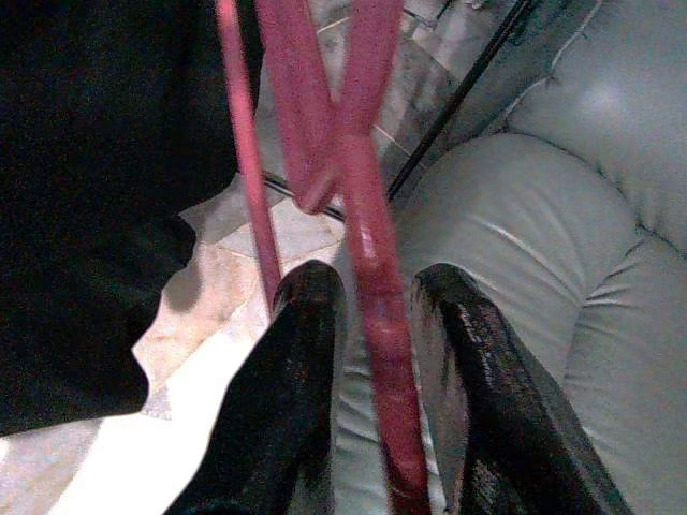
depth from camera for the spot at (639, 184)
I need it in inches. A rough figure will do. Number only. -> 18
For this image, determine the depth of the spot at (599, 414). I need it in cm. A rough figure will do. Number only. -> 41
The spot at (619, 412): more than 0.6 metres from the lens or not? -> no
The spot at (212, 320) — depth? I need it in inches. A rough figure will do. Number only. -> 28
